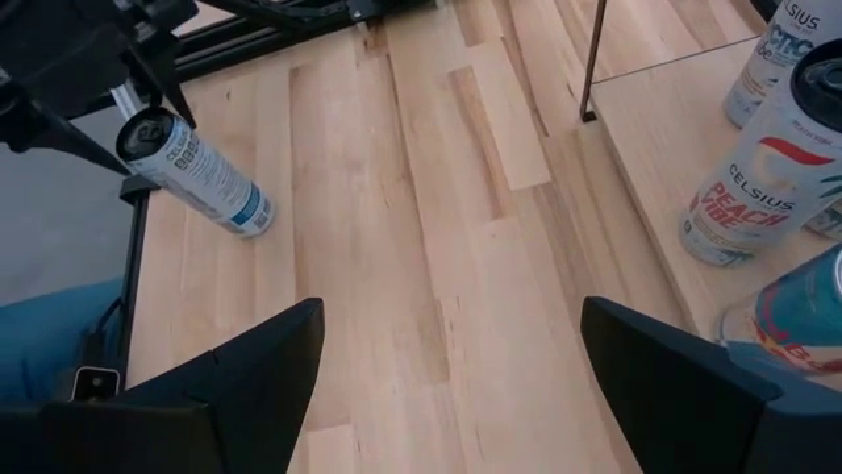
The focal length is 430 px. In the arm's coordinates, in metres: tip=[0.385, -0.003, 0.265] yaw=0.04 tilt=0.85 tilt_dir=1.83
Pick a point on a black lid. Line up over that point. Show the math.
Black lid: pixel (148, 129)
Going straight down, the gripper lands at: (512, 409)
Offset right in the picture ≈ -0.264 m
Offset up in the picture ≈ 0.203 m
Picture right, in the arm's axes = (cos(yaw), sin(yaw)) = (cos(0.04), sin(0.04)) = (0.999, 0.040)
Picture up, in the arm's axes = (-sin(yaw), cos(yaw)) = (-0.040, 0.999)
Move = offset right × picture right + offset up × picture up = -0.264 × (0.999, 0.040) + 0.203 × (-0.040, 0.999) = (-0.272, 0.192) m
Goal = tip + move = (0.385, -0.003) + (-0.272, 0.192) = (0.113, 0.189) m
Distance to move = √((-0.272)² + 0.192²) = 0.333 m
Lined up already (within 0.02 m)? 0.333 ≥ 0.02, so no
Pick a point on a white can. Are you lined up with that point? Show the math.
White can: pixel (772, 184)
Going straight down, the gripper lands at: (512, 409)
Offset right in the picture ≈ 0.147 m
Offset up in the picture ≈ 0.090 m
Picture right, in the arm's axes = (cos(yaw), sin(yaw)) = (cos(0.04), sin(0.04)) = (0.999, 0.040)
Picture up, in the arm's axes = (-sin(yaw), cos(yaw)) = (-0.040, 0.999)
Move = offset right × picture right + offset up × picture up = 0.147 × (0.999, 0.040) + 0.090 × (-0.040, 0.999) = (0.143, 0.096) m
Goal = tip + move = (0.385, -0.003) + (0.143, 0.096) = (0.528, 0.093) m
Distance to move = √(0.143² + 0.096²) = 0.172 m
Lined up (within 0.02 m)? 0.172 ≥ 0.02, so no
